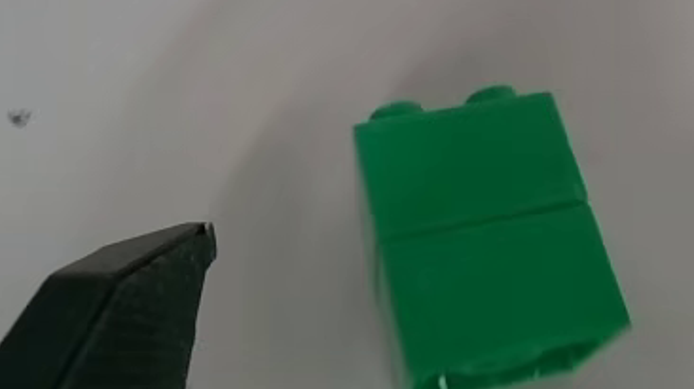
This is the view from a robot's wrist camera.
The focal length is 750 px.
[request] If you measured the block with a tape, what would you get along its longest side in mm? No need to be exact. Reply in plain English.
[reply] Based on the photo, the length of the block is estimated at 47 mm.
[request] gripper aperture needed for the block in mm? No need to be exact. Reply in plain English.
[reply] In reality, the block is 33 mm wide.
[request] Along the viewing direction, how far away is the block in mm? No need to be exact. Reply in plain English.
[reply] From the lens, the block is about 107 mm away.
